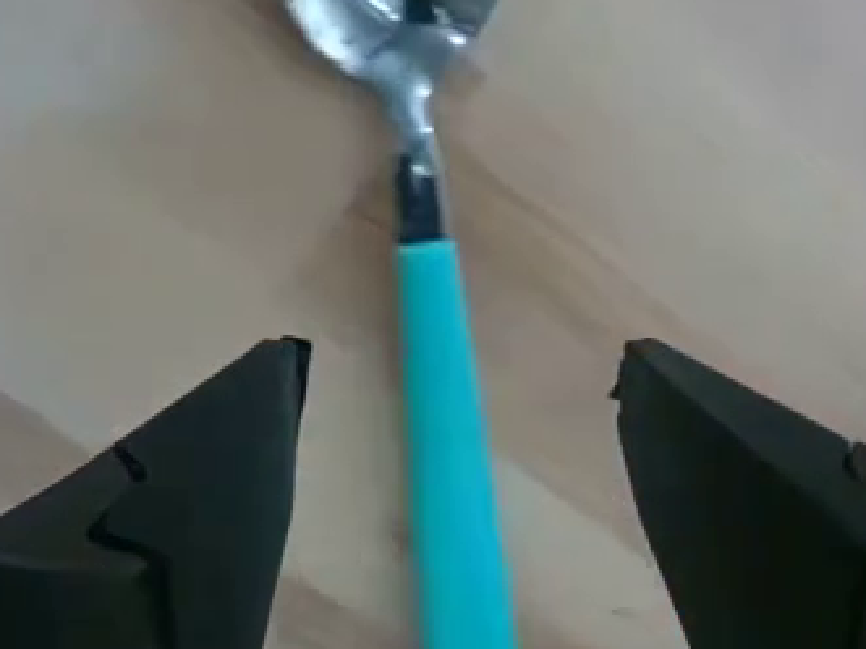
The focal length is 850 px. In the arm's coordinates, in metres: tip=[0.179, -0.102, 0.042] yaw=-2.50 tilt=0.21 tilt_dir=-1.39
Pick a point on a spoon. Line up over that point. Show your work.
Spoon: pixel (417, 166)
Spot straight below the gripper: (436, 303)
Offset right in the picture ≈ -0.003 m
Offset up in the picture ≈ 0.024 m
Picture right, in the arm's axes = (cos(yaw), sin(yaw)) = (cos(-2.50), sin(-2.50)) = (-0.801, -0.598)
Picture up, in the arm's axes = (-sin(yaw), cos(yaw)) = (0.598, -0.801)
Move = offset right × picture right + offset up × picture up = -0.003 × (-0.801, -0.598) + 0.024 × (0.598, -0.801) = (0.017, -0.017) m
Goal = tip + move = (0.179, -0.102) + (0.017, -0.017) = (0.196, -0.119) m
Length of the move = √(0.017² + (-0.017)²) = 0.024 m
Lined up before the move (within 0.02 m)? 0.024 ≥ 0.02, so no
